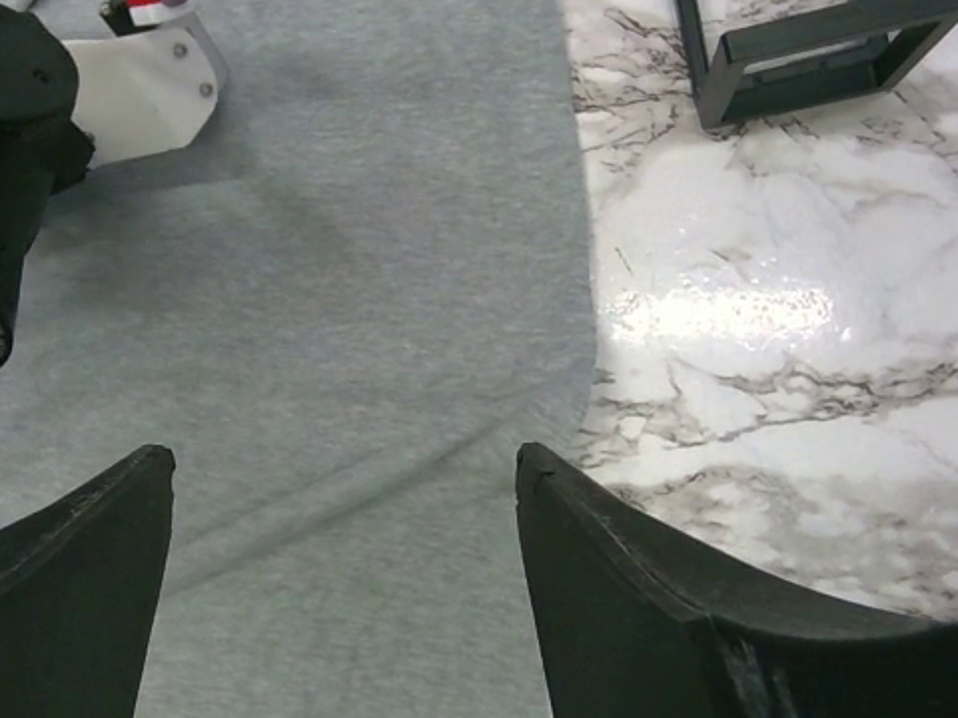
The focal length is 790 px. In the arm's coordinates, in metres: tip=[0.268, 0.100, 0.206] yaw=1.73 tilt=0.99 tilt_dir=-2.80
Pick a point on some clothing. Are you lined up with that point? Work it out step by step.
Clothing: pixel (330, 300)
Where the gripper would land if lowered vertically: (483, 445)
Error right in the image ~ -0.065 m
Error up in the image ~ 0.065 m
Image right, in the arm's axes = (cos(yaw), sin(yaw)) = (cos(1.73), sin(1.73)) = (-0.159, 0.987)
Image up, in the arm's axes = (-sin(yaw), cos(yaw)) = (-0.987, -0.159)
Move = error right * image right + error up * image up = -0.065 * (-0.159, 0.987) + 0.065 * (-0.987, -0.159) = (-0.054, -0.074) m
New position = tip + move = (0.268, 0.100) + (-0.054, -0.074) = (0.214, 0.026) m
Length of the move = sqrt((-0.054)**2 + (-0.074)**2) = 0.092 m
Lined up (within 0.02 m)? 0.092 >= 0.02, so no
